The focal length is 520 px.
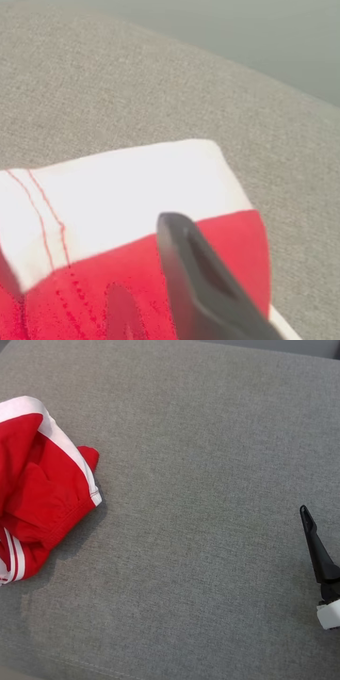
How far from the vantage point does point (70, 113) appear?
1.074 feet

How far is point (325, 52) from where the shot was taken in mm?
655

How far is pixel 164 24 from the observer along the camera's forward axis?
655mm

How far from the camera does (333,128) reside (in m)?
0.416

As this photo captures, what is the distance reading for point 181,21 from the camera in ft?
2.138

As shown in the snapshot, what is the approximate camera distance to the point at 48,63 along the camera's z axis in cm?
35.5

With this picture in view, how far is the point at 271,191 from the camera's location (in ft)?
1.119

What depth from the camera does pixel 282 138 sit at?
38.5 cm

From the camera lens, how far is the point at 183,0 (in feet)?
2.074
